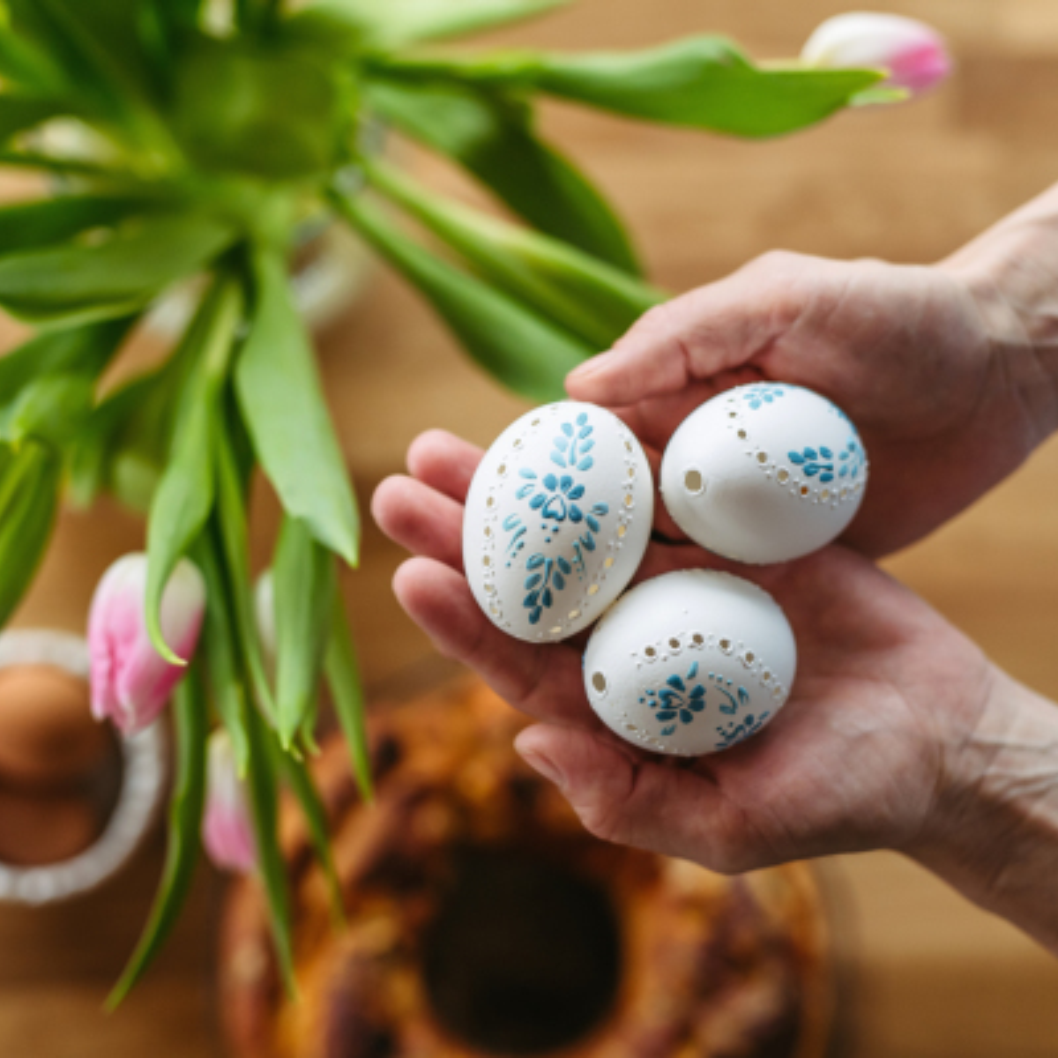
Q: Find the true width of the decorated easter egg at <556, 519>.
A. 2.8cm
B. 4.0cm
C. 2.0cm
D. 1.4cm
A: B
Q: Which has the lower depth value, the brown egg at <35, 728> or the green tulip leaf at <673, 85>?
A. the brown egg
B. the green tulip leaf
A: B
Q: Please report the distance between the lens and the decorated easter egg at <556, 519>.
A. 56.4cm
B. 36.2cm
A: B
